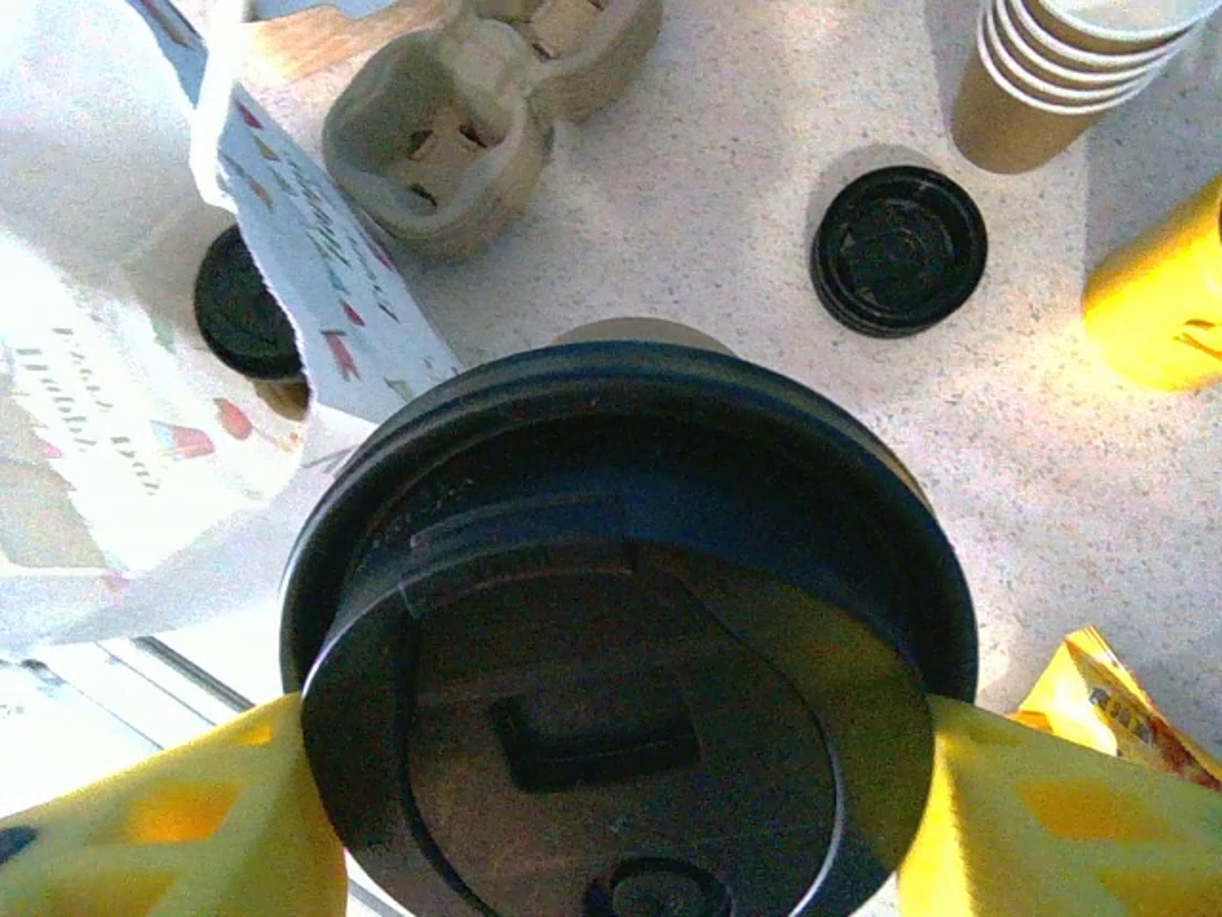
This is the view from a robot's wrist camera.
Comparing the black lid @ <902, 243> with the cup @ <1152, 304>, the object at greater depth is the black lid.
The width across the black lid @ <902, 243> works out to 9.5 cm.
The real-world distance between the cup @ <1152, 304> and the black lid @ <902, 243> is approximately 12.4 cm.
